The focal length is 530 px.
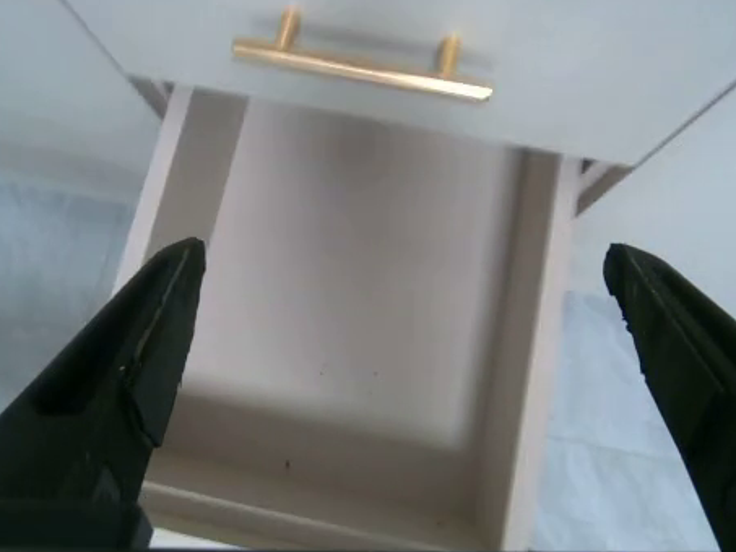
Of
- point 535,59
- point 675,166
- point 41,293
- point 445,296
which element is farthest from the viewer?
point 41,293

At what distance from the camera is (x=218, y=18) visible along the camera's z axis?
1.080ft

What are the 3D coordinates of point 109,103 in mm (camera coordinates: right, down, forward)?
(-234, -157, 478)

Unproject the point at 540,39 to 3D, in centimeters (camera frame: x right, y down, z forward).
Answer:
(9.9, -13.7, 30.3)

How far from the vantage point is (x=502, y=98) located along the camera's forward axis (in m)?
0.370

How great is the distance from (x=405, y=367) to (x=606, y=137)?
28.7 centimetres

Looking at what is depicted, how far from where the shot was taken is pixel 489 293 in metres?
0.560

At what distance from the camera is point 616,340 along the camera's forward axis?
929mm

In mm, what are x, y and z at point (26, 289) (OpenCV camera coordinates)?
(-627, 25, 974)

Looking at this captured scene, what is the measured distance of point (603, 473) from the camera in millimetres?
893

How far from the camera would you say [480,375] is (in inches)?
21.36

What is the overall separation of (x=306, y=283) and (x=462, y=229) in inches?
6.99

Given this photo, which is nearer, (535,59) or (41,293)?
(535,59)

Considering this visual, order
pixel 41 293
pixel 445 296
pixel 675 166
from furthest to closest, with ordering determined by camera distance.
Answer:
1. pixel 41 293
2. pixel 445 296
3. pixel 675 166

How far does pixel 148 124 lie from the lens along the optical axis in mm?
508

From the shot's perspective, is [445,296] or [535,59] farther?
[445,296]

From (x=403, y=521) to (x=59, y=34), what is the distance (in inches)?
18.70

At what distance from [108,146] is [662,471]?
3.175 ft

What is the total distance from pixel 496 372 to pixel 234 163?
0.363 metres

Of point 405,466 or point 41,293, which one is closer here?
point 405,466

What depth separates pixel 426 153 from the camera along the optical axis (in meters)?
0.597

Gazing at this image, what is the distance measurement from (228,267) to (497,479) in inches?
13.42

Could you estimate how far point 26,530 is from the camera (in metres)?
0.057
